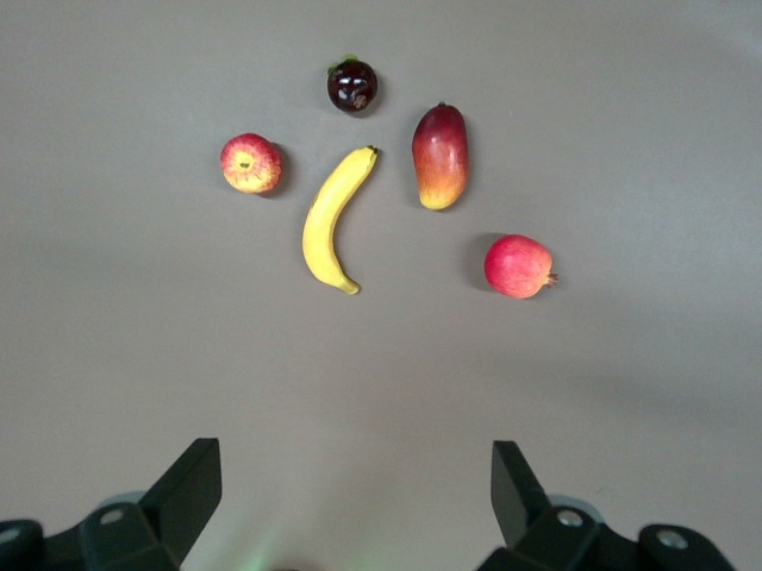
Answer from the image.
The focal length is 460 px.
If the image were cropped to keep only x >= width / 2, would the red-yellow apple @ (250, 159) be cut out?
Answer: yes
Should someone behind the camera, looking the same way, grab the red-yellow apple with their left or right hand to avoid reaching across their body?
Answer: left
Which of the banana or the dark purple fruit @ (353, 83) has the larger y coordinate if y increases upward in the image?
Answer: the dark purple fruit
